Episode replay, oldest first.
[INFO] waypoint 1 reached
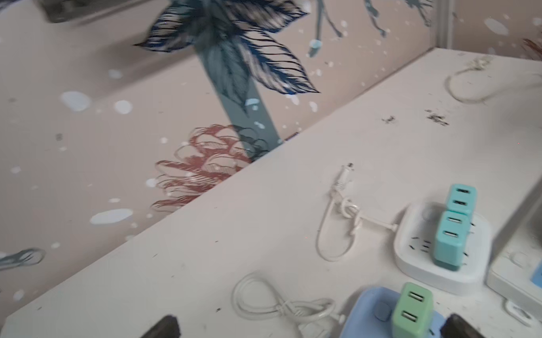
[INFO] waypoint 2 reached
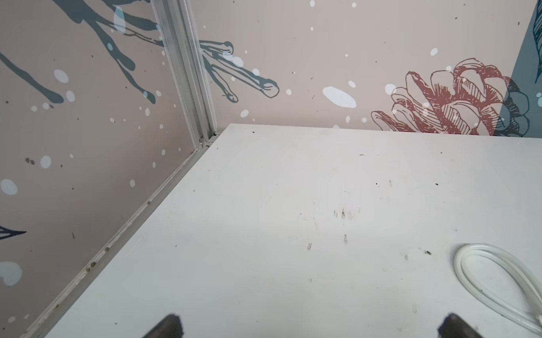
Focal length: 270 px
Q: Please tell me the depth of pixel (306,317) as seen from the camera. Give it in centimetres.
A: 22.1 cm
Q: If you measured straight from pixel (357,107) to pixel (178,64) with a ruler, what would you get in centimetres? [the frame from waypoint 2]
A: 32.4 cm
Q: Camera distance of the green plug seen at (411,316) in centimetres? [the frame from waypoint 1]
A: 21.0 cm
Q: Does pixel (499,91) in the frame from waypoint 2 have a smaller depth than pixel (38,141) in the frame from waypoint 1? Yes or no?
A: Yes
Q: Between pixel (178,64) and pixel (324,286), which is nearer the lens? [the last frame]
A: Pixel (324,286)
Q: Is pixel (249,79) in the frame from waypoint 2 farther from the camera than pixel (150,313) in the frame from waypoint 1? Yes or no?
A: Yes
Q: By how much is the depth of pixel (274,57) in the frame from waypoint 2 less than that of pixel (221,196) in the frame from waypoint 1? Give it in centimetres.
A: 7.9 cm
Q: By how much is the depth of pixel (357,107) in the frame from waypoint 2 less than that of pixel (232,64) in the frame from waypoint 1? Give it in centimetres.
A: 7.4 cm
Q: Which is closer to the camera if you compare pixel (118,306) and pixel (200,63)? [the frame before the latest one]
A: Pixel (118,306)
